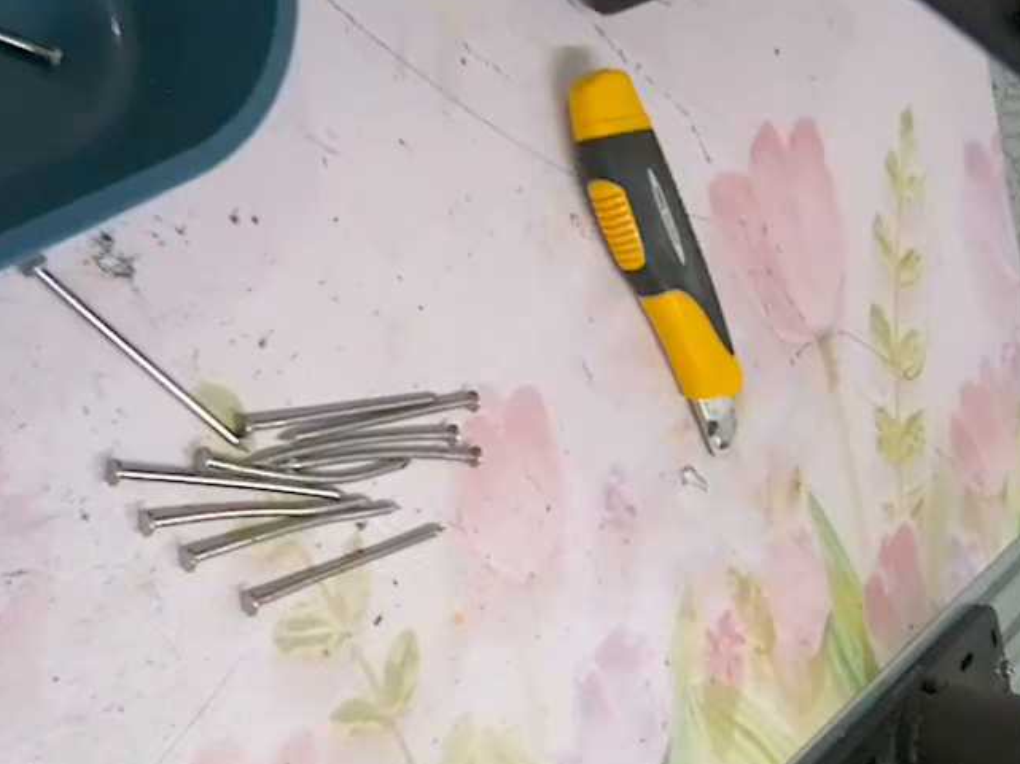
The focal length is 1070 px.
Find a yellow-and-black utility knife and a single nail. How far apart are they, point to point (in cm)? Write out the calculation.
Yellow-and-black utility knife: at (659, 244), depth ≈ 40.7 cm
Single nail: at (129, 349), depth ≈ 28.4 cm
Difference across the image ≈ 16.4 cm
Depth difference = 40.7 - 28.4 = 12.3 cm
Straight-line distance = sqrt(difference across the image^2 + depth difference^2) = sqrt(16.4^2 + 12.3^2) = 20.5 cm
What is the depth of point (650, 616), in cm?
42.6
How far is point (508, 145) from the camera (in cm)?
38.4
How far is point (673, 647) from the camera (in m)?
0.435
